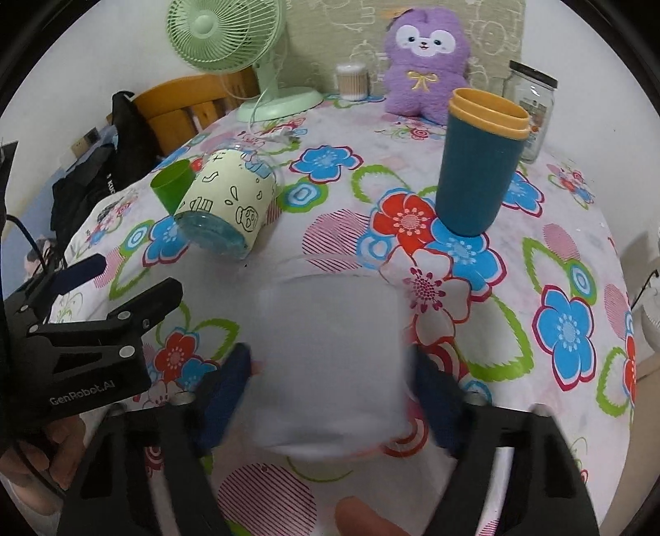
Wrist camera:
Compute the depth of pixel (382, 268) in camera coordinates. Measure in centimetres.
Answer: 17.5 centimeters
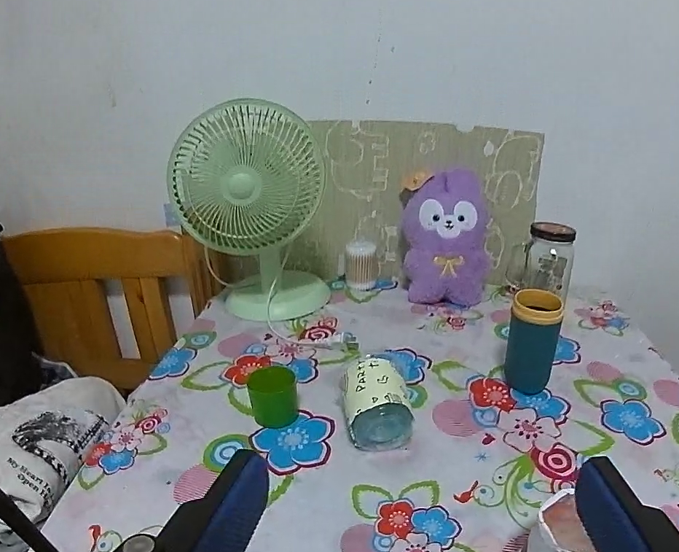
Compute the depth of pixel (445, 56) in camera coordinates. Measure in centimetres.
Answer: 67.5 centimeters
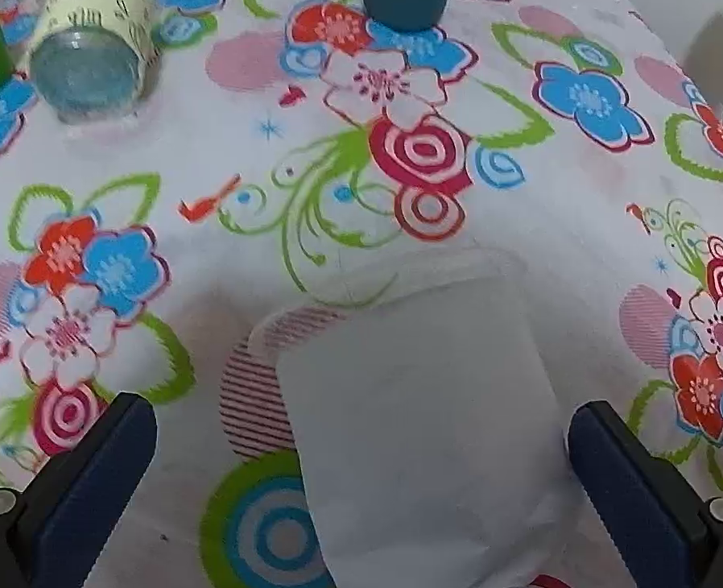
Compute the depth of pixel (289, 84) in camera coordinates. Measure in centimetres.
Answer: 24.3 centimeters
